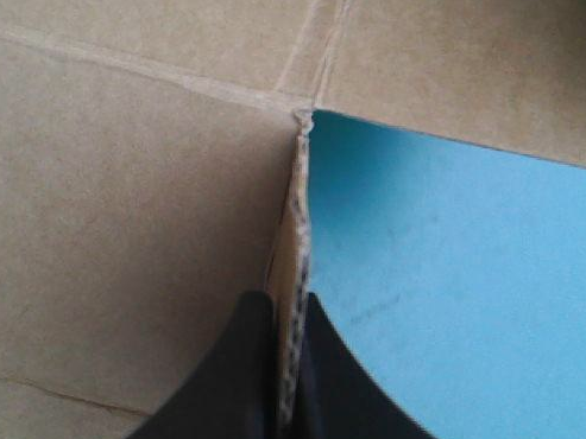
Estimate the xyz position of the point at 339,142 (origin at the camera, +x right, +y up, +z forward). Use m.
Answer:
(0.021, 0.035, 0.266)

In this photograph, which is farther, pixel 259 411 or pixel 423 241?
pixel 423 241

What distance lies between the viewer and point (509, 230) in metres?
0.282

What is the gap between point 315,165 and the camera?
262mm

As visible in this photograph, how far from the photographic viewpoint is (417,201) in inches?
10.71

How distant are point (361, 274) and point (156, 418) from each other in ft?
0.630

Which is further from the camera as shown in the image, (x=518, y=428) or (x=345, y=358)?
(x=518, y=428)

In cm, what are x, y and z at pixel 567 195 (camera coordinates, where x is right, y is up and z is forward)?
(13.2, 1.2, 29.1)

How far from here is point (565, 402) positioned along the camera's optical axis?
0.917 feet

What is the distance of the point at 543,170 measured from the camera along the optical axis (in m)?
0.289

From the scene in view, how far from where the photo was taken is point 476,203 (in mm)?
279

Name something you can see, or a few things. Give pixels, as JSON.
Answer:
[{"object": "box", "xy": [298, 278]}]

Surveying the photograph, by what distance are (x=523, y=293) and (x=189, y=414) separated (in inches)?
9.28

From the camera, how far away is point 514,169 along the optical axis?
0.286 meters

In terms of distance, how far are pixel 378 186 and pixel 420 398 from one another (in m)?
0.093

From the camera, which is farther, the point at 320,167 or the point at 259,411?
the point at 320,167

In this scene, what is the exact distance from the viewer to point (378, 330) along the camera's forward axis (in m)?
0.261

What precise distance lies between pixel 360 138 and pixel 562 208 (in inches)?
4.14
